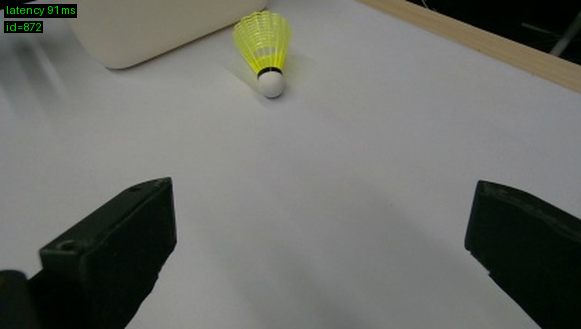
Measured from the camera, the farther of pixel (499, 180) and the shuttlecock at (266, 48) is the shuttlecock at (266, 48).
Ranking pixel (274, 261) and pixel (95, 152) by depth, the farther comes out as pixel (95, 152).
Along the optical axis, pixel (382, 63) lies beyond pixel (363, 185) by 10.2 cm.
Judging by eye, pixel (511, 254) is 7.1 cm from the camera.
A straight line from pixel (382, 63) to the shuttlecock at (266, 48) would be 13.5 cm long.
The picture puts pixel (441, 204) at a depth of 22.1 cm.
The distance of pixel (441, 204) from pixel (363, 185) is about 5.8 cm.
